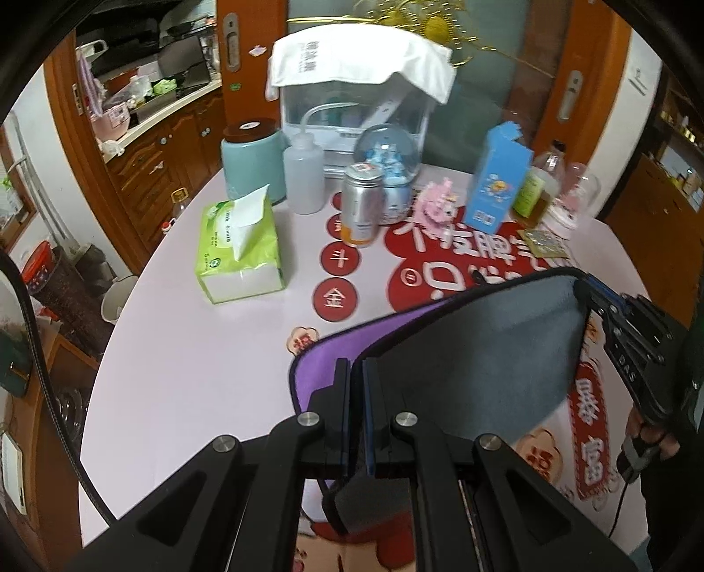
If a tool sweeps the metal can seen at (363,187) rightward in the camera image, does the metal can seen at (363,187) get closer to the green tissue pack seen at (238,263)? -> no
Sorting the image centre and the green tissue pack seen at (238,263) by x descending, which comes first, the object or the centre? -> the centre
